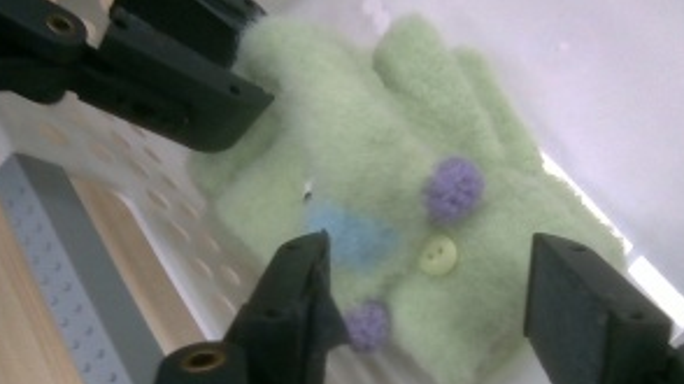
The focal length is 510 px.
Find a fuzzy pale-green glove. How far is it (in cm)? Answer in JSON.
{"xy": [392, 192], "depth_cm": 12.6}
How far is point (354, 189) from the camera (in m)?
0.124
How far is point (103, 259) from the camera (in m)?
0.123
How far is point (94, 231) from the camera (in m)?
0.128
